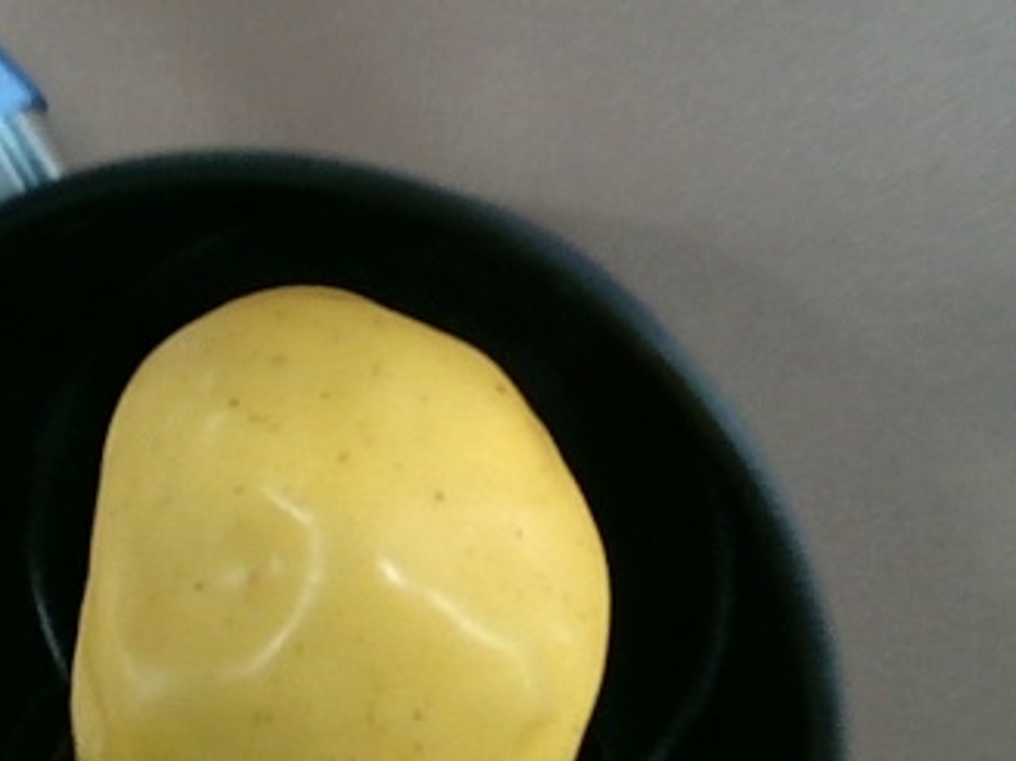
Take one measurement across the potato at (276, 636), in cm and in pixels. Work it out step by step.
Physical size ~ 5.8 cm
Edge pixels: (81, 608), (597, 684)
Size in pixels = sqrt((597 - 81)**2 + (684 - 608)**2) = 522 px
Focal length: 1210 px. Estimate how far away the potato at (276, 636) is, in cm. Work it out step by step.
Distance = focal length * physical size / size in pixels = 1210 * 5.8 / 522 = 13.4 cm
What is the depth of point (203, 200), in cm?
17.5
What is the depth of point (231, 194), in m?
0.167
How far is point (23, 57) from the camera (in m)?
0.258
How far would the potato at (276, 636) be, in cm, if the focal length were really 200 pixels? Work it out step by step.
Distance = focal length * physical size / size in pixels = 200 * 5.8 / 522 = 2.2 cm
